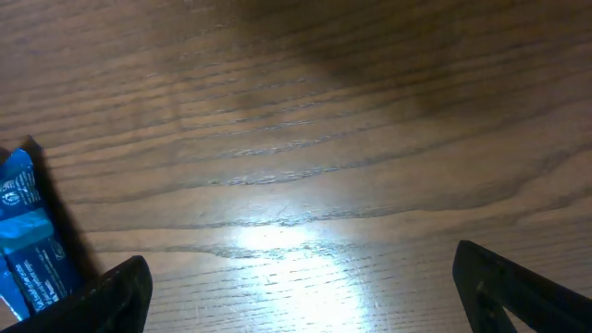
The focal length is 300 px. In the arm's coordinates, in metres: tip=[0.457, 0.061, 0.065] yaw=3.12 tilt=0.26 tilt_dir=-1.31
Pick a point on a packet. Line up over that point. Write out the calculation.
Packet: at (22, 240)
Where the gripper would land: (303, 205)
Error right in the image ~ -0.158 m
Error up in the image ~ -0.022 m
Image right, in the arm's axes = (cos(yaw), sin(yaw)) = (cos(3.12), sin(3.12)) = (-1.000, 0.022)
Image up, in the arm's axes = (-sin(yaw), cos(yaw)) = (-0.022, -1.000)
Move = error right * image right + error up * image up = -0.158 * (-1.000, 0.022) + (-0.022) * (-0.022, -1.000) = (0.158, 0.019) m
Target = tip + move = (0.457, 0.061) + (0.158, 0.019) = (0.615, 0.080) m
Distance to move = sqrt(0.158**2 + 0.019**2) = 0.159 m
Lined up already (within 0.02 m)? 0.159 >= 0.02, so no
